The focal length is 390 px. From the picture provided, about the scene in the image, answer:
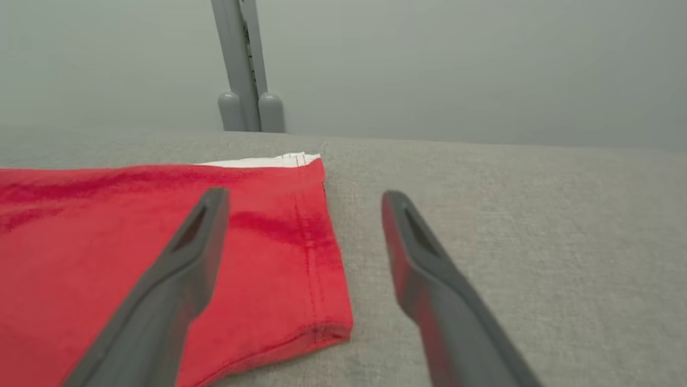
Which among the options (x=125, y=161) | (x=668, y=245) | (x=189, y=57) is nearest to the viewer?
(x=668, y=245)

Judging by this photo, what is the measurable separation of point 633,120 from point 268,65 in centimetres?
52.4

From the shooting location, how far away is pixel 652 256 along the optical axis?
0.736ft

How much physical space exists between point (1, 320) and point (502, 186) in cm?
29.4

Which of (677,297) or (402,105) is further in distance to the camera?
(402,105)

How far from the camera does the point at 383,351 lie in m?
0.177

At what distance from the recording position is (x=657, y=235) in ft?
0.777

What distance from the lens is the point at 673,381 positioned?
0.172 m

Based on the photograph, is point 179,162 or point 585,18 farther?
point 585,18

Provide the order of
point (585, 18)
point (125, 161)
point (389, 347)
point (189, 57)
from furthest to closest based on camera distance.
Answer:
point (189, 57) → point (585, 18) → point (125, 161) → point (389, 347)

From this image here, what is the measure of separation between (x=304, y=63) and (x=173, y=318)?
21.03 inches

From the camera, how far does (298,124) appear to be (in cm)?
63.3

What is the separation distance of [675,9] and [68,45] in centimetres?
83.5

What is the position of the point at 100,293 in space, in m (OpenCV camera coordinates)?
(-0.122, 0.050, 0.186)

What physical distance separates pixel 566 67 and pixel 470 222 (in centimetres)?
39.8

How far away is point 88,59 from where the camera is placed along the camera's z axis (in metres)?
0.586

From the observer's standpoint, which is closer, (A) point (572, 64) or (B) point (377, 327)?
(B) point (377, 327)

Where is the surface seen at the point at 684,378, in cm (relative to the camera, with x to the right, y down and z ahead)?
(14.6, 7.9, 17.4)

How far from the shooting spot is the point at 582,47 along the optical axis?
501 mm

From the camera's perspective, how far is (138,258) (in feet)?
0.672

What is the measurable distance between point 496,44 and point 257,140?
1.175ft

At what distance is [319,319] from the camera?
0.173 meters

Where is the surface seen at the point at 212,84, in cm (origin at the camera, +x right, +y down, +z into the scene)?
(-21.0, -17.4, 60.0)
